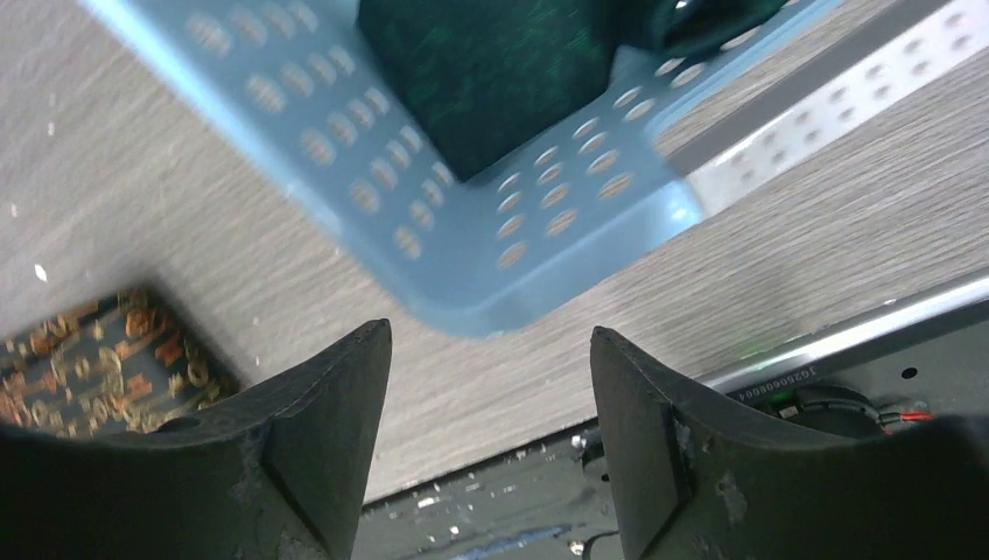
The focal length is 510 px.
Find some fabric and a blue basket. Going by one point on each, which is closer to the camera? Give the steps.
Fabric: pixel (496, 64), depth ≈ 16.9 cm
Blue basket: pixel (485, 253), depth ≈ 13.3 cm
Compare the depths: 13.3 < 16.9
Closer to the camera: blue basket
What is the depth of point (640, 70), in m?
0.17
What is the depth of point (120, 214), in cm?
20.3
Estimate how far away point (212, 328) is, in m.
0.23
